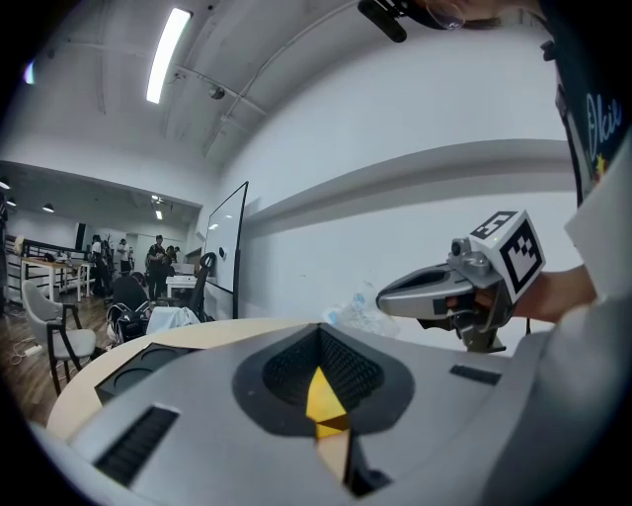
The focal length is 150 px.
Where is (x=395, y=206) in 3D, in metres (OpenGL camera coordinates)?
(0.383, 0.228, -0.653)

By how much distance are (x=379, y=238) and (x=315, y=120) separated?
98.1cm

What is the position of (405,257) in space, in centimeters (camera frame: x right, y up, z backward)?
(39.5, -1.9, -60.3)

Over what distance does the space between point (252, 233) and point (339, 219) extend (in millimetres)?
1044

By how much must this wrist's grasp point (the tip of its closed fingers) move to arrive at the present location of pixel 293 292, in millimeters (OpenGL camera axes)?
(-164, -218, -900)

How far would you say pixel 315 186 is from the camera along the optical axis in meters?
0.783

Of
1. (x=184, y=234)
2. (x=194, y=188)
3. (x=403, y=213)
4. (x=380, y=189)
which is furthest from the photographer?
(x=184, y=234)

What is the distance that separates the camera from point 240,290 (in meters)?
1.542

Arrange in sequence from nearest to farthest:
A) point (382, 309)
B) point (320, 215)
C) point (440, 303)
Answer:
point (440, 303) → point (382, 309) → point (320, 215)

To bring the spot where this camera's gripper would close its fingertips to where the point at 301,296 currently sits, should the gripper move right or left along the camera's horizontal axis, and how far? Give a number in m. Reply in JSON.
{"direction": "left", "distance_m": 0.104}

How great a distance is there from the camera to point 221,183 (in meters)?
2.255

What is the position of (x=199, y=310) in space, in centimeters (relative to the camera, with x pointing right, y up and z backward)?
(-112.6, -56.0, -117.6)

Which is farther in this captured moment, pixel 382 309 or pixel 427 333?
pixel 427 333

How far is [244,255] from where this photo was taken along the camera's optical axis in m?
1.565

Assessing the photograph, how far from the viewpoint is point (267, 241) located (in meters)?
1.293

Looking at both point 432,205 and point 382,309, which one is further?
point 432,205

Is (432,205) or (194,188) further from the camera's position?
(194,188)

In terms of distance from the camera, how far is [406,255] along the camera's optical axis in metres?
0.601

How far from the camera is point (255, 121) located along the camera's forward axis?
1.639m

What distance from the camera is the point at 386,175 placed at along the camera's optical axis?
63.7 cm

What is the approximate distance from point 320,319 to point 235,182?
6.295 feet

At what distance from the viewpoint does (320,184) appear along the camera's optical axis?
2.509 feet

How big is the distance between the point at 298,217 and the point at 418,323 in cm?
96.1

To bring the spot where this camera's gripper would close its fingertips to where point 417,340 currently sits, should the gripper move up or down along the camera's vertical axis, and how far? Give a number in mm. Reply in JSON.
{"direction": "down", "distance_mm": 323}

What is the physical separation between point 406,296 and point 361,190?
766 millimetres

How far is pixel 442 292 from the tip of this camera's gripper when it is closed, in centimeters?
11.3

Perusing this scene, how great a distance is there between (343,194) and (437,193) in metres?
0.504
